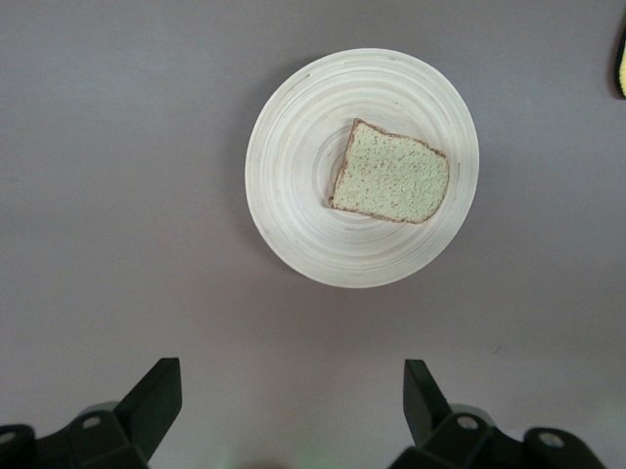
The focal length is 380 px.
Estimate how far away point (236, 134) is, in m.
0.480
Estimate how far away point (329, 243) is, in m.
0.520
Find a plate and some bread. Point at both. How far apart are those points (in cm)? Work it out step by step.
Plate: at (383, 87), depth ≈ 46.0 cm
Bread: at (392, 178), depth ≈ 49.0 cm
Offset across the image ≈ 10.8 cm
Depth offset = 49.0 − 46.0 = 3.0 cm
Straight-line distance = √(offset across the image² + depth offset²) = √(10.8² + 3.0²) = 11.2 cm
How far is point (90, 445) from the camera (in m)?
0.097
